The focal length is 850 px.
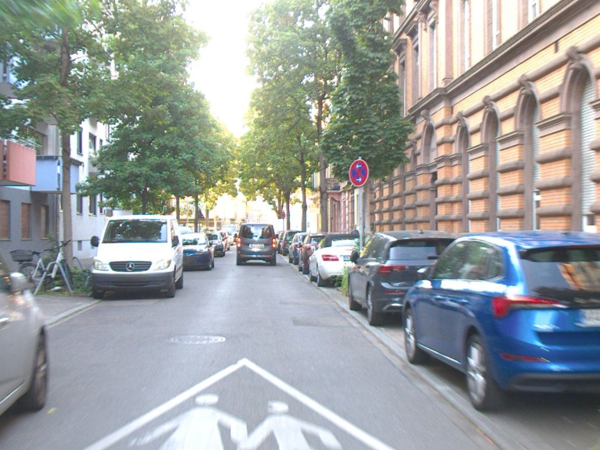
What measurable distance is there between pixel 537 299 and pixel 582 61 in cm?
1190

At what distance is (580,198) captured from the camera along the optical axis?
18227 millimetres

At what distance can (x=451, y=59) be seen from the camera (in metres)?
28.8

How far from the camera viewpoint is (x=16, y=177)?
25272 millimetres

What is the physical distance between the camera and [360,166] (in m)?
19.8

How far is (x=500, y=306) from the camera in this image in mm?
7009

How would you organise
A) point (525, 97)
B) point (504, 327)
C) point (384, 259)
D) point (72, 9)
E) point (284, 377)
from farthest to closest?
point (525, 97)
point (384, 259)
point (284, 377)
point (504, 327)
point (72, 9)

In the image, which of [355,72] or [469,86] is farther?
[469,86]

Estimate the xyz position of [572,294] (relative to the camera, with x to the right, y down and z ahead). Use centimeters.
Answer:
(210, 51, 665)

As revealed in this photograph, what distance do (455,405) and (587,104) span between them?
39.1 feet

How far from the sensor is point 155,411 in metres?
7.08

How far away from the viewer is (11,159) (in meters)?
24.7

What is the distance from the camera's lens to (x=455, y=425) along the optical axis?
6.72 metres

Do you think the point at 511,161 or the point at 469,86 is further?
the point at 469,86

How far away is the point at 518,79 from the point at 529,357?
15110 millimetres

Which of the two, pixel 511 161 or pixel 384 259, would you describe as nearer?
pixel 384 259

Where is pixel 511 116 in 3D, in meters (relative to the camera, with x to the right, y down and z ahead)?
(5.46, -2.67, 22.12)

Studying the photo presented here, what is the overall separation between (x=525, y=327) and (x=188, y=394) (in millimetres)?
3106

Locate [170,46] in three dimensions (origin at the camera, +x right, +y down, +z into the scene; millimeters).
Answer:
(-3098, -4060, 20342)

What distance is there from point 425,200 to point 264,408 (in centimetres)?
2570

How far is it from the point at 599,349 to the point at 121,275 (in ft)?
45.3

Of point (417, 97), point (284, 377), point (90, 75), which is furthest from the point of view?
point (417, 97)

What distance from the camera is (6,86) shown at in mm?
25236
